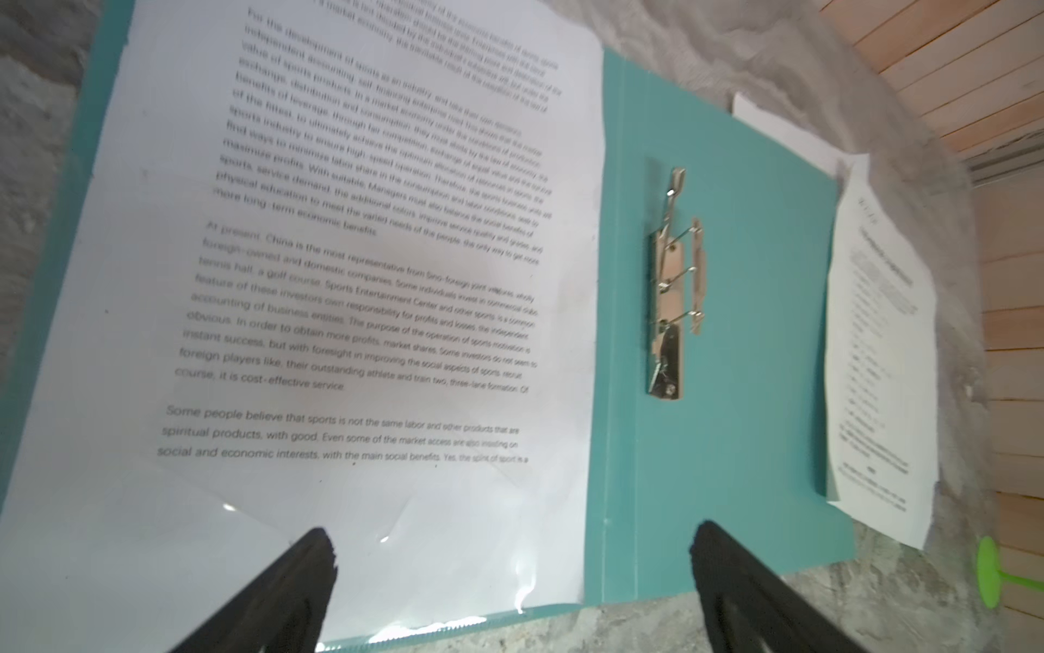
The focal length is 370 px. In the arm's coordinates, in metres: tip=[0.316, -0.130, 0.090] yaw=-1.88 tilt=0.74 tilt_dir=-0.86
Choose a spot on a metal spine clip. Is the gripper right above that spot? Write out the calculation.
Metal spine clip: pixel (669, 311)
Spot straight below the gripper: (434, 481)
Error right in the picture ≈ 0.142 m
Error up in the picture ≈ 0.082 m
Picture right, in the arm's axes = (cos(yaw), sin(yaw)) = (cos(-1.88), sin(-1.88)) = (-0.304, -0.953)
Picture up, in the arm's axes = (-sin(yaw), cos(yaw)) = (0.953, -0.304)
Move = error right · picture right + error up · picture up = 0.142 · (-0.304, -0.953) + 0.082 · (0.953, -0.304) = (0.035, -0.160) m
Target = tip + move = (0.316, -0.130) + (0.035, -0.160) = (0.351, -0.290) m
Distance to move = √(0.035² + (-0.160)²) = 0.164 m
Lined up (within 0.02 m)? 0.164 ≥ 0.02, so no
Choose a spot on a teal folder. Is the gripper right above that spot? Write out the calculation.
Teal folder: pixel (719, 454)
Spot straight below the gripper: (434, 481)
Error right in the picture ≈ 0.191 m
Error up in the picture ≈ -0.002 m
Picture right, in the arm's axes = (cos(yaw), sin(yaw)) = (cos(-1.88), sin(-1.88)) = (-0.304, -0.953)
Picture up, in the arm's axes = (-sin(yaw), cos(yaw)) = (0.953, -0.304)
Move = error right · picture right + error up · picture up = 0.191 · (-0.304, -0.953) + (-0.002) · (0.953, -0.304) = (-0.060, -0.181) m
Target = tip + move = (0.316, -0.130) + (-0.060, -0.181) = (0.256, -0.311) m
Distance to move = √((-0.060)² + (-0.181)²) = 0.191 m
Lined up (within 0.02 m)? 0.191 ≥ 0.02, so no
